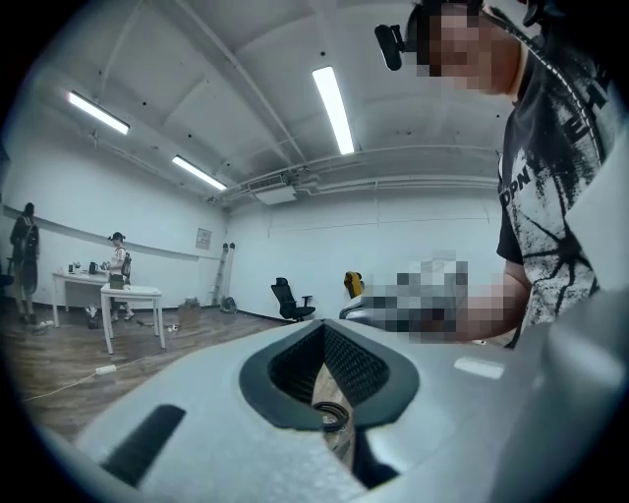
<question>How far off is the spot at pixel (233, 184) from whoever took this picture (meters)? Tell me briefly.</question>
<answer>Looks like 3.55 m.</answer>
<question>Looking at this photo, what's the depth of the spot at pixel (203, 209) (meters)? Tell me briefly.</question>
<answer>3.65 m.</answer>
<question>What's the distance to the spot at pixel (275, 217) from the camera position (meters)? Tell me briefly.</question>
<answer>3.78 m, roughly.</answer>
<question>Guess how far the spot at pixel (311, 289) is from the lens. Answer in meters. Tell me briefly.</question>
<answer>Roughly 3.10 m.</answer>
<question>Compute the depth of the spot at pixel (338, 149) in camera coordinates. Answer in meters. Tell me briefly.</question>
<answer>About 2.74 m from the camera.</answer>
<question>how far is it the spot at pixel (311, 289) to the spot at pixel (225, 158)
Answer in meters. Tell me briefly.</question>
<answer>Just about 3.45 m.</answer>
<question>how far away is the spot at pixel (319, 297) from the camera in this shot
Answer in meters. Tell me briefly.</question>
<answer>Approximately 3.01 m.</answer>
